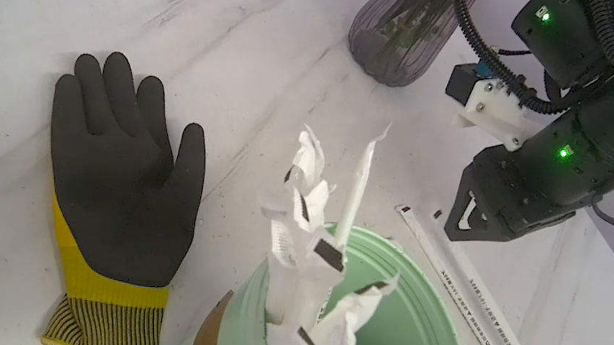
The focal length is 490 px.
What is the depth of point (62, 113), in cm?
36.6
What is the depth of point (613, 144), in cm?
32.0
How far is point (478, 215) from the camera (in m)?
0.451
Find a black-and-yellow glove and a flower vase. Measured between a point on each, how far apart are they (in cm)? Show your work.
Black-and-yellow glove: at (127, 196), depth ≈ 35.9 cm
Flower vase: at (404, 23), depth ≈ 53.0 cm
Offset in the image plane ≈ 32.1 cm
Depth offset = 53.0 - 35.9 = 17.1 cm
Distance = √(offset in the image plane² + depth offset²) = √(32.1² + 17.1²) = 36.4 cm
